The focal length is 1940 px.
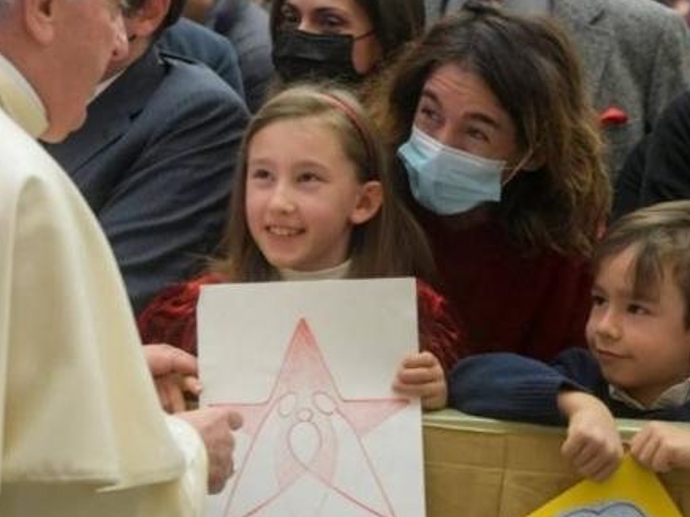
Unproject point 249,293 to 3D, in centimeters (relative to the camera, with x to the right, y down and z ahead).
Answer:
(-16, 6, 327)

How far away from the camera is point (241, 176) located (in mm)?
3620

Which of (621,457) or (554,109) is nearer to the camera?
(621,457)

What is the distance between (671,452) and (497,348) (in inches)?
29.4

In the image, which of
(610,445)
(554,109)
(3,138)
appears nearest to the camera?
(3,138)

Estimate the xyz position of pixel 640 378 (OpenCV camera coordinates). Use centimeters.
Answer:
(52, 21, 340)

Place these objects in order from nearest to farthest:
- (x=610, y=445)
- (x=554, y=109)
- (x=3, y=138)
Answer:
1. (x=3, y=138)
2. (x=610, y=445)
3. (x=554, y=109)

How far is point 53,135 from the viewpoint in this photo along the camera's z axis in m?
2.87

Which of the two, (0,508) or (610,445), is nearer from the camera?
(0,508)

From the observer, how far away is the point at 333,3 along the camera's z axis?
14.4 feet

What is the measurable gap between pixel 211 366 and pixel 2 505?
2.37 feet

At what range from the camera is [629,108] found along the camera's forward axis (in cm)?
484

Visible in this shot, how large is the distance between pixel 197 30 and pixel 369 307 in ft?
5.89

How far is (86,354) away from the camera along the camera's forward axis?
8.43 feet

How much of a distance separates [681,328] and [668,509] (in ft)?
1.19

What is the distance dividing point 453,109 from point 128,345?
4.14ft

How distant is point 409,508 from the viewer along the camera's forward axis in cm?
324

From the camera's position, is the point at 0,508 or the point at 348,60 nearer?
the point at 0,508

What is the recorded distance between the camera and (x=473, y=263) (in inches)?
151

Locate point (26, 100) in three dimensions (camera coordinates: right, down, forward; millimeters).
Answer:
(-447, -222, 2715)

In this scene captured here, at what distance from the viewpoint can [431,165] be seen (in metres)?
3.72

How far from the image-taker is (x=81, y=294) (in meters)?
2.58

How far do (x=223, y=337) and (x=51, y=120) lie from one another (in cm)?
62
